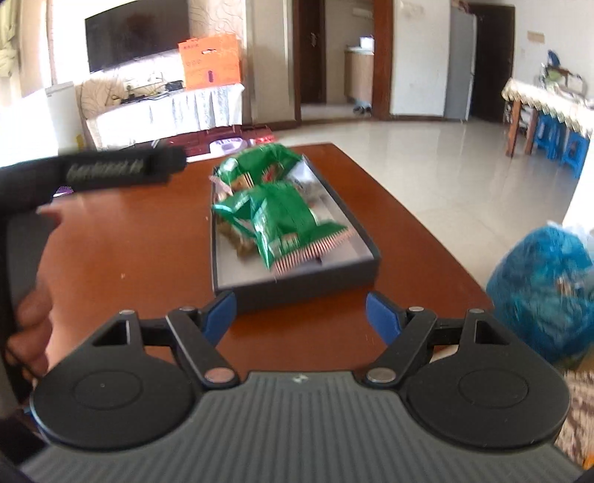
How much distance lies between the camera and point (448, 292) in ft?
0.891

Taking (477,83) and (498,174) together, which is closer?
(498,174)

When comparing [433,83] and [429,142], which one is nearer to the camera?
[429,142]

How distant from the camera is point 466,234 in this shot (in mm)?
1076

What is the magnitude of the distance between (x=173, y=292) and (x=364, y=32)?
13.073 feet

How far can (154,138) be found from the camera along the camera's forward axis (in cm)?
172.1

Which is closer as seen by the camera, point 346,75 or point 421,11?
point 421,11

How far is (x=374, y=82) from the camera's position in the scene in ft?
8.401

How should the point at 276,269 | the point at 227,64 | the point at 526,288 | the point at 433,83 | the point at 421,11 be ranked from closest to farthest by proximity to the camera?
the point at 276,269
the point at 526,288
the point at 227,64
the point at 421,11
the point at 433,83

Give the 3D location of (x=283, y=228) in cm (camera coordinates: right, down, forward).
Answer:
(-1.7, 0.1, 25.5)

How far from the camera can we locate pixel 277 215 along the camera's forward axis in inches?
10.14

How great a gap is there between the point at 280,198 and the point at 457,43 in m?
3.438

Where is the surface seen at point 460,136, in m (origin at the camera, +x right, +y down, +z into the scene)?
(1.602, -0.918, 2.338)

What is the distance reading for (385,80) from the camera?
2372mm

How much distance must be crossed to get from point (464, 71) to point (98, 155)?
3.679m

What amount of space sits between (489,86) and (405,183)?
11.196 ft

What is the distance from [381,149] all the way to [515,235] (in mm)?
1155

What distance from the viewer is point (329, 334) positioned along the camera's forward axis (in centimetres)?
24.2

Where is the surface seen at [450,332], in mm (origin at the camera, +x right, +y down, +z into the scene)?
(48, 34, 76)

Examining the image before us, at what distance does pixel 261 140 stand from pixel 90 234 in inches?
69.23

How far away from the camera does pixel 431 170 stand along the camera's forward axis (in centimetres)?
162.0

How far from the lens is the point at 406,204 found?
1.282 metres

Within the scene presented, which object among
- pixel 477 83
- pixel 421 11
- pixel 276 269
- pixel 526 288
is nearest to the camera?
pixel 276 269
